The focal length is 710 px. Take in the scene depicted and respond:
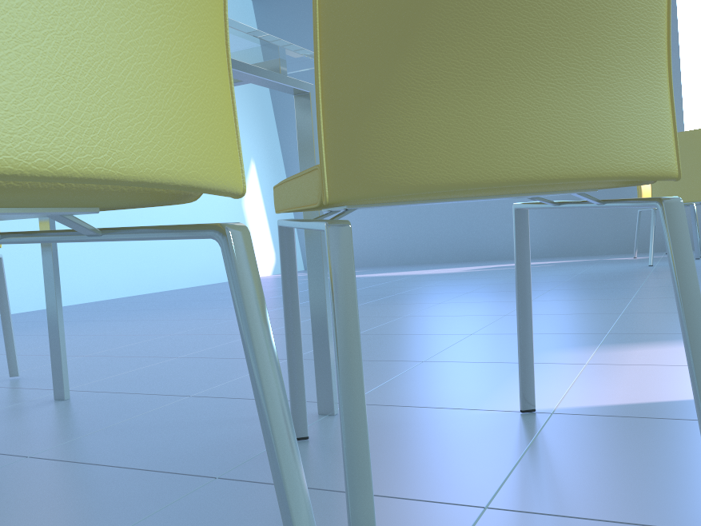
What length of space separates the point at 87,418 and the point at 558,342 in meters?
1.08

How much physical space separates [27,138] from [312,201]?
436 mm

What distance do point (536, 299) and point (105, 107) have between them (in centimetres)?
252

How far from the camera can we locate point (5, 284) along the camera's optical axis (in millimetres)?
1725

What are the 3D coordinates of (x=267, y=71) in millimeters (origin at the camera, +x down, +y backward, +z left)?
(-284, -1047, 124)

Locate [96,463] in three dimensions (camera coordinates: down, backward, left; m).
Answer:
(0.29, -1.01, 0.36)

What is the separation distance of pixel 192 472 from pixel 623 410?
0.65 meters

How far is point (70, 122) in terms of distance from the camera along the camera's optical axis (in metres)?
0.31

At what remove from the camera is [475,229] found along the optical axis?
5.70m

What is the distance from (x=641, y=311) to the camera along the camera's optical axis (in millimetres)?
2169

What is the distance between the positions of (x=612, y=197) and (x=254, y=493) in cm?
490

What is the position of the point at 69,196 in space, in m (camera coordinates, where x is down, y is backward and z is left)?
(-0.03, -0.36, 0.14)

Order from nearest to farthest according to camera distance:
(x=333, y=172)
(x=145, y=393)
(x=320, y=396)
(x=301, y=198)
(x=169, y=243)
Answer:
(x=333, y=172) < (x=301, y=198) < (x=320, y=396) < (x=145, y=393) < (x=169, y=243)

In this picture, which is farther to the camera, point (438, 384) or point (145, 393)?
point (145, 393)

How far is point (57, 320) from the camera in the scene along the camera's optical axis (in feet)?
4.78

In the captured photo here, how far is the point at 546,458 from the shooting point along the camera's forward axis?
90 cm

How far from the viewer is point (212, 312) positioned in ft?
10.2

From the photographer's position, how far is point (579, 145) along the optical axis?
669mm

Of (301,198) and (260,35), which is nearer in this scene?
(301,198)

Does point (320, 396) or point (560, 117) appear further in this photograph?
point (320, 396)

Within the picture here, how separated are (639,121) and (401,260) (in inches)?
209

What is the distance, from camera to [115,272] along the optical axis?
448 cm

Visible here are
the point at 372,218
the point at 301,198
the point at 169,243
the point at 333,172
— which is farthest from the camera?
the point at 372,218
